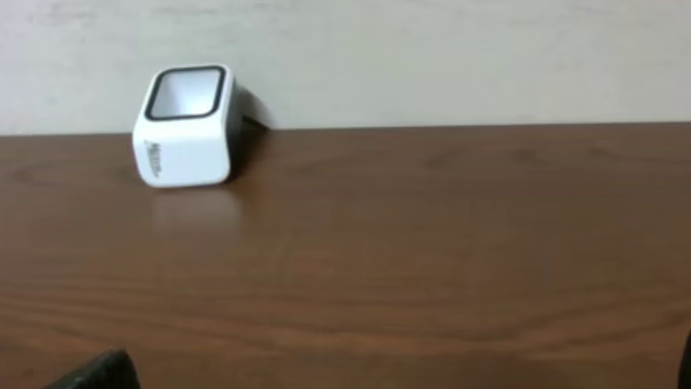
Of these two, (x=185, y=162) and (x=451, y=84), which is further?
(x=451, y=84)

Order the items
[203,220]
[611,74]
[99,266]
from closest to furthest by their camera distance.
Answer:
[99,266] → [203,220] → [611,74]

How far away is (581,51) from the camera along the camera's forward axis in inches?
20.80

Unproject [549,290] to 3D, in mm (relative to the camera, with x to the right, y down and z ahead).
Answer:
(136, 64, 343)

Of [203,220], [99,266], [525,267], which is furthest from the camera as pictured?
[203,220]

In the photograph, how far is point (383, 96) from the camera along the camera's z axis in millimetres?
591

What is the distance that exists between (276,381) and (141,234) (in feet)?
0.696

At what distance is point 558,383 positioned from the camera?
0.920ft

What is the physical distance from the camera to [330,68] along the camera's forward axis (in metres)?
0.587

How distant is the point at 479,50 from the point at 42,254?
1.446 ft

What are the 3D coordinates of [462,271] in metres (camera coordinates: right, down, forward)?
(0.083, 0.054, 0.371)

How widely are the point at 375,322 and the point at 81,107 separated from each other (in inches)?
19.78

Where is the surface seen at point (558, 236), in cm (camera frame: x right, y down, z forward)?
(16.1, 3.2, 39.2)

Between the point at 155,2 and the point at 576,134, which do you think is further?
the point at 155,2

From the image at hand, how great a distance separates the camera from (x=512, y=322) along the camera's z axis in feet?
1.064

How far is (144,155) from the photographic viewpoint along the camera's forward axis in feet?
1.664

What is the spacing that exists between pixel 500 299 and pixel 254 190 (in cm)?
25.8

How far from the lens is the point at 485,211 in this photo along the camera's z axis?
1.416 ft

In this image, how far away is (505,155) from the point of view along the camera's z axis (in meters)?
0.514

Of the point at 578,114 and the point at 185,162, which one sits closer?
the point at 185,162

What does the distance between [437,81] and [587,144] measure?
0.170m

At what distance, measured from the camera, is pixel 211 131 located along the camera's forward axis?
1.625ft

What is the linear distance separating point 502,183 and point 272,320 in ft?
0.780
